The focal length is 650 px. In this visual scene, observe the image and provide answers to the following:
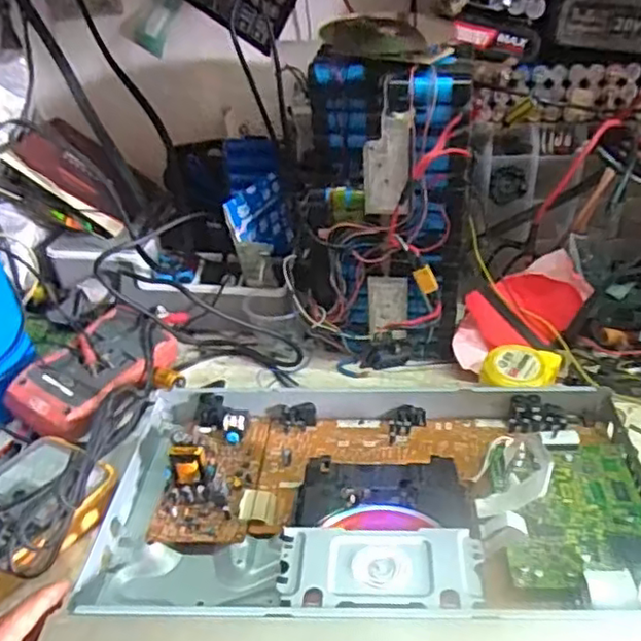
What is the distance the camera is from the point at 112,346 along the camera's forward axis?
677 millimetres

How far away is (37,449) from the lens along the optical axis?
22.04 inches

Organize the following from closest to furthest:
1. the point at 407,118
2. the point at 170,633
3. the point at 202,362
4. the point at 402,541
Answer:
the point at 170,633 < the point at 402,541 < the point at 407,118 < the point at 202,362

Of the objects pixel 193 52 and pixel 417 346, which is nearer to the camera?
pixel 417 346

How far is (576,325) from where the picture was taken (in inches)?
25.19

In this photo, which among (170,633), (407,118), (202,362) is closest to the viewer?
(170,633)

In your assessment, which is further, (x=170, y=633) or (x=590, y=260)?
(x=590, y=260)

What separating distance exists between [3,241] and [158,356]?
0.717ft

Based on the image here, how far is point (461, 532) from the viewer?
0.439m

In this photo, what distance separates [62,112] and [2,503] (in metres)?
0.506

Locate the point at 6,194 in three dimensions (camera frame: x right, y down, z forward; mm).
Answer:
(-345, -134, 758)

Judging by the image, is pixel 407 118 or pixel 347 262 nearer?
pixel 407 118

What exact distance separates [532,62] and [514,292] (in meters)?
0.236

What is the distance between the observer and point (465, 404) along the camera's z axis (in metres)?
0.582

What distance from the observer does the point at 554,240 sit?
2.397 ft

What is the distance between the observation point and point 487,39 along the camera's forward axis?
2.221 feet

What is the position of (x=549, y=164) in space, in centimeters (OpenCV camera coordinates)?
(25.1, -16.8, 72.1)

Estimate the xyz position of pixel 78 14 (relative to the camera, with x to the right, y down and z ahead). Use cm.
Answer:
(-26.0, -32.6, 76.0)

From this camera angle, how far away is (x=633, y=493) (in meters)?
0.483

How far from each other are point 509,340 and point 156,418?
356mm

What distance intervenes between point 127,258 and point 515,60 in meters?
0.457

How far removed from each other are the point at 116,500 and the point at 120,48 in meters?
0.522

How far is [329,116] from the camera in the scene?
0.610m
